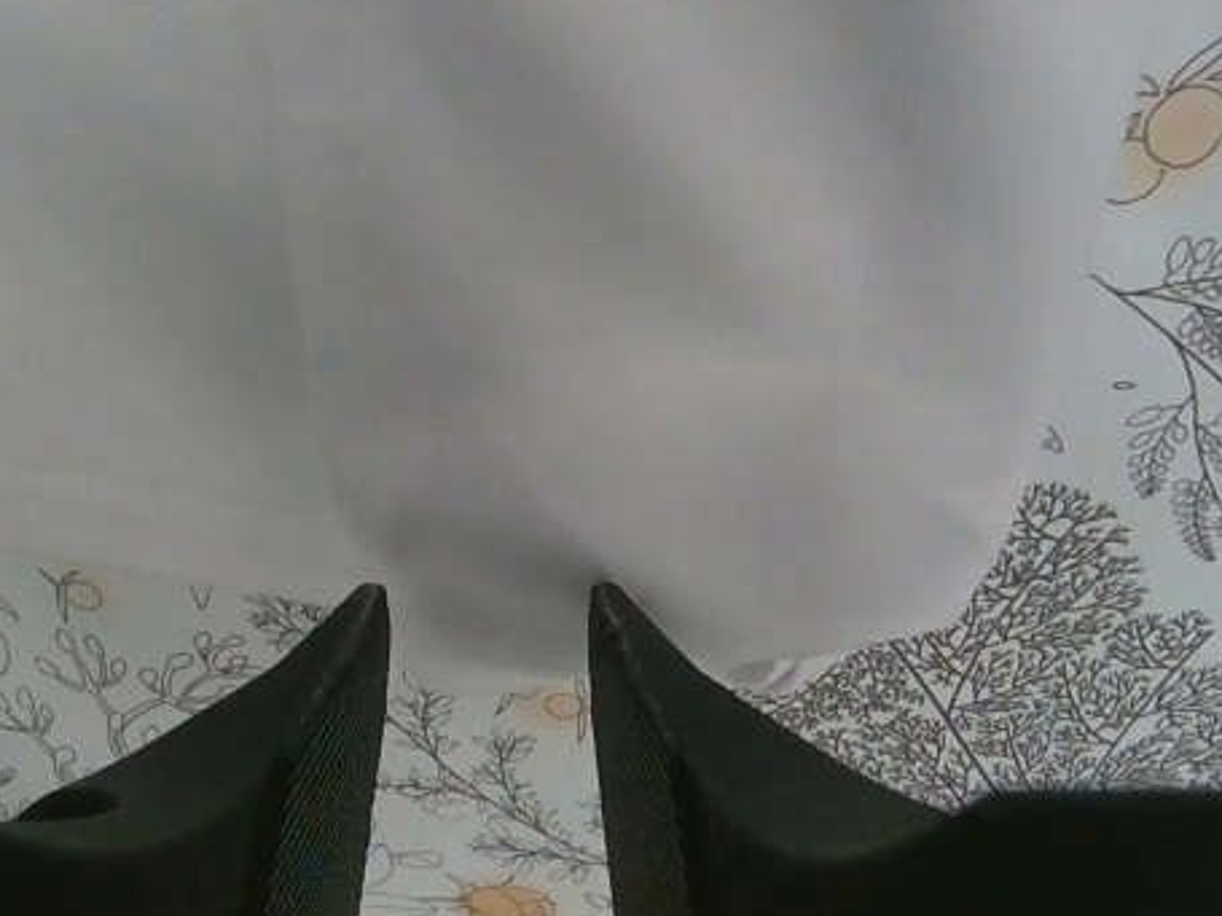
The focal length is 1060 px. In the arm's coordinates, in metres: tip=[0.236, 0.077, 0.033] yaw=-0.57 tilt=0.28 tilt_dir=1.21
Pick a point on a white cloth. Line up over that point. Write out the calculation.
White cloth: pixel (484, 213)
Where the gripper would land: (495, 513)
Gap right in the image ~ -0.002 m
Gap up in the image ~ 0.049 m
Image right, in the arm's axes = (cos(yaw), sin(yaw)) = (cos(-0.57), sin(-0.57)) = (0.842, -0.540)
Image up, in the arm's axes = (-sin(yaw), cos(yaw)) = (0.540, 0.842)
Move = gap right * image right + gap up * image up = -0.002 * (0.842, -0.540) + 0.049 * (0.540, 0.842) = (0.025, 0.042) m
New position = tip + move = (0.236, 0.077) + (0.025, 0.042) = (0.261, 0.119) m
Length of the move = sqrt(0.025**2 + 0.042**2) = 0.049 m
Already lined up (within 0.02 m)? 0.049 >= 0.02, so no
